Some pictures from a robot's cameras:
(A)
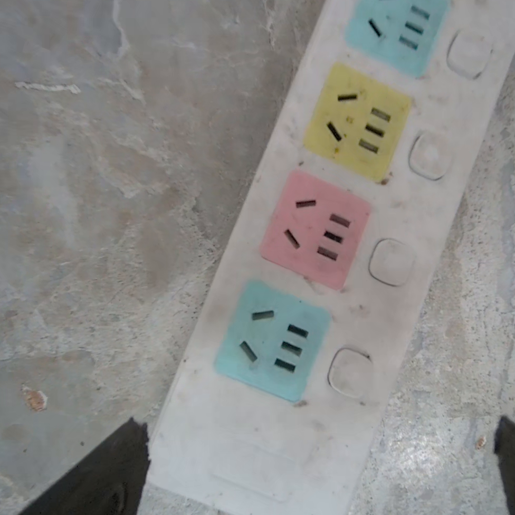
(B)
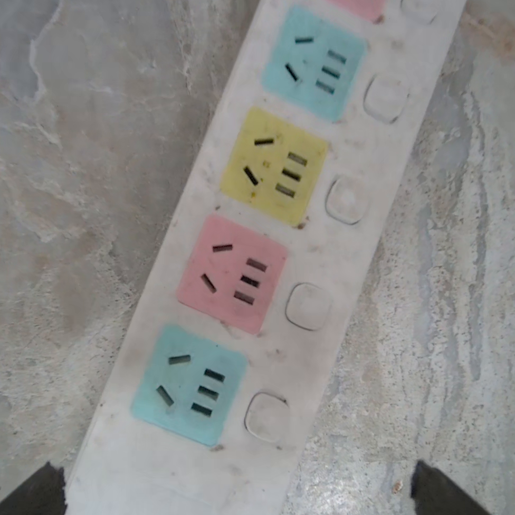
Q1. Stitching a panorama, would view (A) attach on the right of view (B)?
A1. no

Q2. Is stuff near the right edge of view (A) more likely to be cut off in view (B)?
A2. no

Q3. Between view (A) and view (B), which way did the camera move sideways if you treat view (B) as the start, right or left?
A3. left

